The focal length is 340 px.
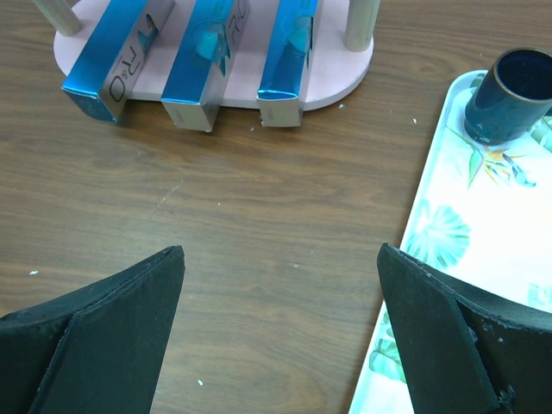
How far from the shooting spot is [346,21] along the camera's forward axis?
15.91 inches

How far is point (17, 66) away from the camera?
45.1 cm

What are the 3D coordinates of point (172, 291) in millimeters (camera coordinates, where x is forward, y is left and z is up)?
(136, 44, -32)

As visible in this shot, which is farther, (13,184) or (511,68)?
(13,184)

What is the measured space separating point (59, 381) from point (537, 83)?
415 millimetres

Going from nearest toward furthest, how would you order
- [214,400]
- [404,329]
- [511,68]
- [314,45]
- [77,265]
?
[404,329], [214,400], [511,68], [77,265], [314,45]

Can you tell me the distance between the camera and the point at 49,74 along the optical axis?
443 mm

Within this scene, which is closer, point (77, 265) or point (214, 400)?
point (214, 400)

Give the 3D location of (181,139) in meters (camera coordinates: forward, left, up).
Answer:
(0.397, 0.119, 0.086)

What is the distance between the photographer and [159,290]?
12.1 cm

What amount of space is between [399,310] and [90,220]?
0.355m

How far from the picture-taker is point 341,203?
1.177ft

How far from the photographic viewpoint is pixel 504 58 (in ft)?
1.019

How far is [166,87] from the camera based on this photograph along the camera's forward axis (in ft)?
1.076

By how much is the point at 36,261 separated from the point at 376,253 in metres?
0.357

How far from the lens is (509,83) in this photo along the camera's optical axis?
1.105ft

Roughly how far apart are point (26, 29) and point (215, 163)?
14.18 inches

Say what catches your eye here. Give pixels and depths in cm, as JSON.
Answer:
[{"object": "floral tray", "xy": [466, 259], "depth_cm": 32.5}, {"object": "dark cup", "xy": [514, 95], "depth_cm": 29.3}]
